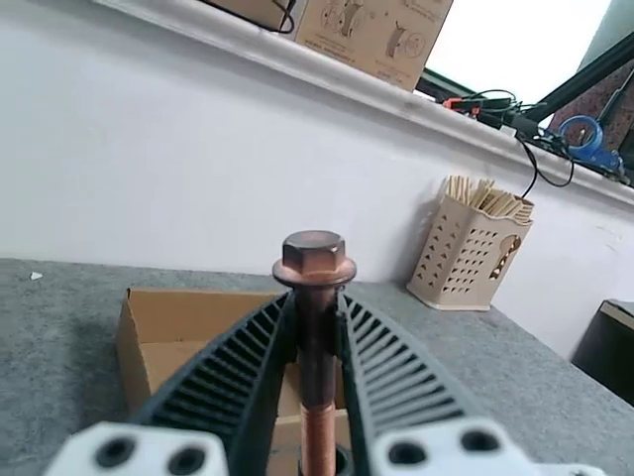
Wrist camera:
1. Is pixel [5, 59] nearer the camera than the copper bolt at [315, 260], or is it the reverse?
The copper bolt at [315, 260] is closest.
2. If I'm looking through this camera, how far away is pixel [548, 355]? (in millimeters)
Estimated at 710 millimeters.
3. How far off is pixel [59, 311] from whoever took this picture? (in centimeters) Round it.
It's about 38 centimeters away.
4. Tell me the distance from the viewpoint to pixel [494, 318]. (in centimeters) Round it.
79 centimeters, roughly.
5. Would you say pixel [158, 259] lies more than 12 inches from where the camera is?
Yes
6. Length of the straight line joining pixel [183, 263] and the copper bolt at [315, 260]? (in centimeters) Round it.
Around 42 centimeters.
